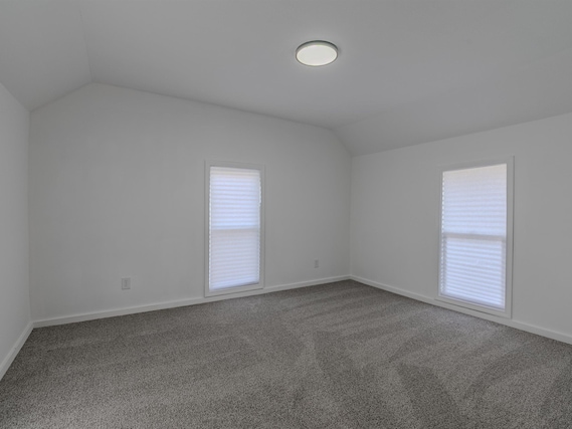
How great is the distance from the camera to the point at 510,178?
326 centimetres

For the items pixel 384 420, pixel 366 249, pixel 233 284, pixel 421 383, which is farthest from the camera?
pixel 366 249

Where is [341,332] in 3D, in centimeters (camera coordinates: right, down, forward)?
(58, 122, 309)

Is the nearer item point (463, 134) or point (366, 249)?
point (463, 134)

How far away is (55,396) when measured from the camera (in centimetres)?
203

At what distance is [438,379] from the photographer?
221 centimetres

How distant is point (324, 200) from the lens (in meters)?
5.08

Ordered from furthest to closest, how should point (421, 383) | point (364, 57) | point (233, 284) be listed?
point (233, 284)
point (364, 57)
point (421, 383)

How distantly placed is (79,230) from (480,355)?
4.16 metres

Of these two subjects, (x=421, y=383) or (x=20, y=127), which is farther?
(x=20, y=127)

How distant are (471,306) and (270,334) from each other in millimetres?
2494

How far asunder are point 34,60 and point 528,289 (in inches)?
196

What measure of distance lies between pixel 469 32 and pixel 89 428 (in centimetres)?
360

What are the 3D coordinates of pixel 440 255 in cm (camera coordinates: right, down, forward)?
(208, 55, 398)

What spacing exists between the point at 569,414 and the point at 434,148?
10.2 feet

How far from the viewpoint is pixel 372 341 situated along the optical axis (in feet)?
9.40

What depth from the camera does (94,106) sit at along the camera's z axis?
3.34 meters

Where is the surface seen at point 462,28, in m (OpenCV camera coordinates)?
(1.27, -1.34, 2.13)

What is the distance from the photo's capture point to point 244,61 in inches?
109

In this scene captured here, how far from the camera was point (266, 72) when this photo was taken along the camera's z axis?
2.99 m

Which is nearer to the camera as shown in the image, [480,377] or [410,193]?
[480,377]

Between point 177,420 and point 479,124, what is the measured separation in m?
4.06

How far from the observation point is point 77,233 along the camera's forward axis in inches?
130
